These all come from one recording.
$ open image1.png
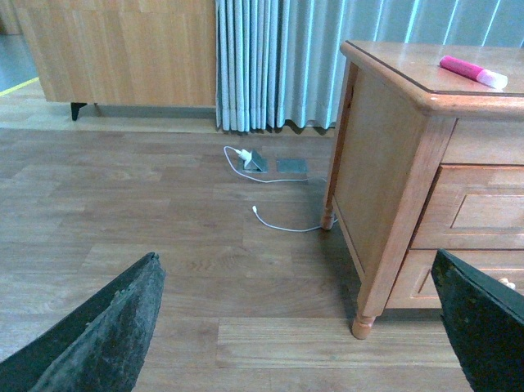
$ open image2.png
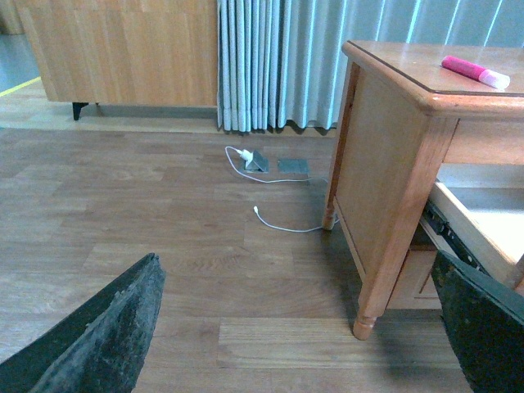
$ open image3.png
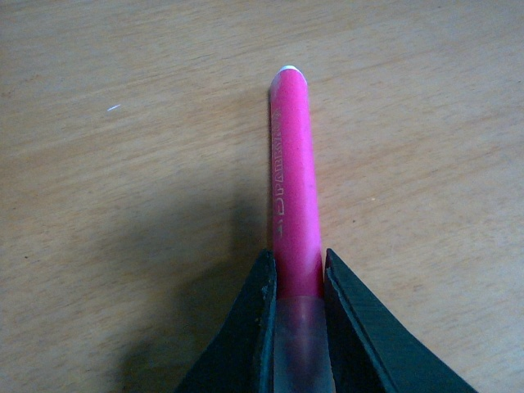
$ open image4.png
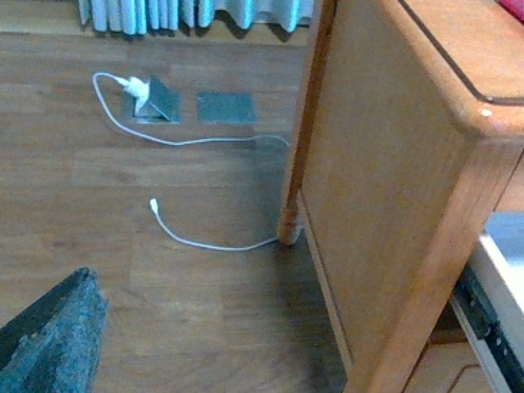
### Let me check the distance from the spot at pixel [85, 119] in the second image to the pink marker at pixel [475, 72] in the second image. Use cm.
It comes to 178.5 cm.

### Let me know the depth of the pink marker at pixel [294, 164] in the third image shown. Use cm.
Close to 11.0 cm.

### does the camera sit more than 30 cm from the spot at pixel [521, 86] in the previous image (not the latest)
no

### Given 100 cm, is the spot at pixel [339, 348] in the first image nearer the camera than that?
yes

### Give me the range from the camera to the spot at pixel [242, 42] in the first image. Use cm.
It's about 134.0 cm away.

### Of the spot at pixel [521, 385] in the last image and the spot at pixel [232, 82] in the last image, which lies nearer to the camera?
the spot at pixel [521, 385] in the last image

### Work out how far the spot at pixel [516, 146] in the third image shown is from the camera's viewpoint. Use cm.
The spot at pixel [516, 146] in the third image shown sits about 13.6 cm away.

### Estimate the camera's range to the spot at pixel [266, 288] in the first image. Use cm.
Close to 79.5 cm.

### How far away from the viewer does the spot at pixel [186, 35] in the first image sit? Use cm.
It's 139.9 cm away.

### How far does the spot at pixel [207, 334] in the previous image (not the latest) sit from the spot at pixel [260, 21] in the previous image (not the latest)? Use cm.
It's about 15.3 cm.

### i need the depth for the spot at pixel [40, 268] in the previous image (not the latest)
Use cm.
That's 10.3 cm.

